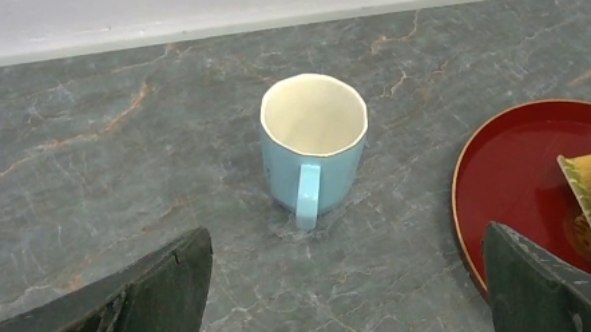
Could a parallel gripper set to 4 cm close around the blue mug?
nope
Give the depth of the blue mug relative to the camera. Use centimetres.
approx. 43.5 cm
